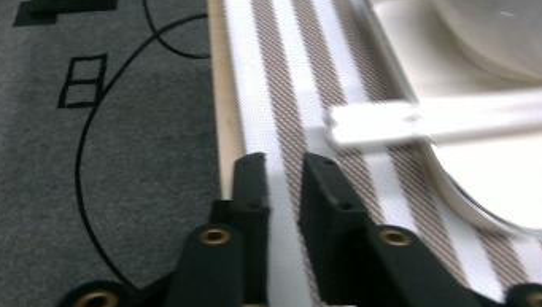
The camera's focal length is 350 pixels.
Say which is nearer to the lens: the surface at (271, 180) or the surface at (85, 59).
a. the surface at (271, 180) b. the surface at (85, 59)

a. the surface at (271, 180)

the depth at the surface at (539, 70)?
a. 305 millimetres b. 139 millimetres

b. 139 millimetres

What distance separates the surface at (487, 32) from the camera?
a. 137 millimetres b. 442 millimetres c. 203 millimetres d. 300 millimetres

a. 137 millimetres

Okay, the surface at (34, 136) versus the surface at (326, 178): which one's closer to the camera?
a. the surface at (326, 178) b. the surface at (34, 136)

a. the surface at (326, 178)

